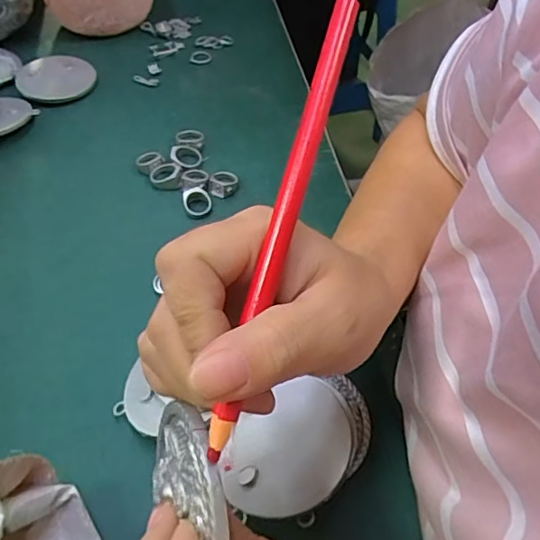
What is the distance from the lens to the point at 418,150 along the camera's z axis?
30.9 cm

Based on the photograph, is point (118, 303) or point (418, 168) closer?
point (418, 168)

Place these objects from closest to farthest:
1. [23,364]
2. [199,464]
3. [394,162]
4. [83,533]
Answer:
[199,464], [83,533], [394,162], [23,364]

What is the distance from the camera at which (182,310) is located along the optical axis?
170 mm

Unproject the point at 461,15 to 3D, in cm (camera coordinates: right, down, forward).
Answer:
(46.6, -61.6, 120.9)

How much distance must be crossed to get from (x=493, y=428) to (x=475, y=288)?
0.06 metres

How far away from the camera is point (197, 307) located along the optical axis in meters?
0.17

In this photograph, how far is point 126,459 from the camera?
31.2 centimetres

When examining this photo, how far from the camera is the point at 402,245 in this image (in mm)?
259

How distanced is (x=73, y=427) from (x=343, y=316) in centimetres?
21.1

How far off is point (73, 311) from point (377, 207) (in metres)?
0.22

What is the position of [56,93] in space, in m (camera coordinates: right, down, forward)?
(-0.205, -0.170, 0.497)

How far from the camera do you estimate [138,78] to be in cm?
52.5

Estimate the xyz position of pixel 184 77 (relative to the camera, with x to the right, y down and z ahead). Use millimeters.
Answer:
(-89, -200, 532)

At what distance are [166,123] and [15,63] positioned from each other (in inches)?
7.21

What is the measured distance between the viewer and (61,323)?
0.37 m

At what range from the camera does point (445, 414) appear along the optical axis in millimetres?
236

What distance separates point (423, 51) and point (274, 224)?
1.12m

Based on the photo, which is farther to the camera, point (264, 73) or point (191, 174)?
point (264, 73)

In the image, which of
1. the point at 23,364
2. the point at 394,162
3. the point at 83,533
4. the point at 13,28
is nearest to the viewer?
the point at 83,533

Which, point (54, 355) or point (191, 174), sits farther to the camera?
point (191, 174)

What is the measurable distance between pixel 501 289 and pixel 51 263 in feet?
1.03

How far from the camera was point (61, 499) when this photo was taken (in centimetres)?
27.2
